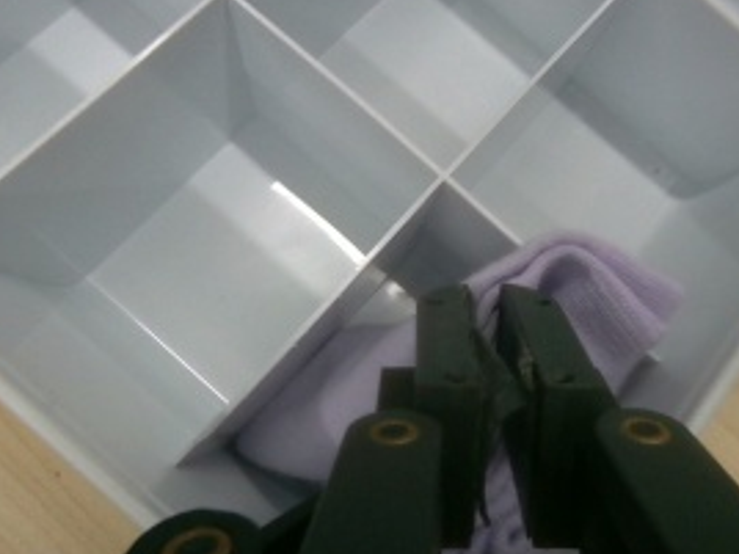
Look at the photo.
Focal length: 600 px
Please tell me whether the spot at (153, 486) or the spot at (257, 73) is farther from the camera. The spot at (257, 73)
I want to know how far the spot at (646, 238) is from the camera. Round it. 18 cm
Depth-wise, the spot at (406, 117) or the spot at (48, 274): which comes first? The spot at (48, 274)
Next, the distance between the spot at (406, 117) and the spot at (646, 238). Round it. 8 cm
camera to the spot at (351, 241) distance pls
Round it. 18 cm
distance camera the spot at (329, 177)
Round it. 18 cm
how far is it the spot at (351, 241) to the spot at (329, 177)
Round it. 2 cm
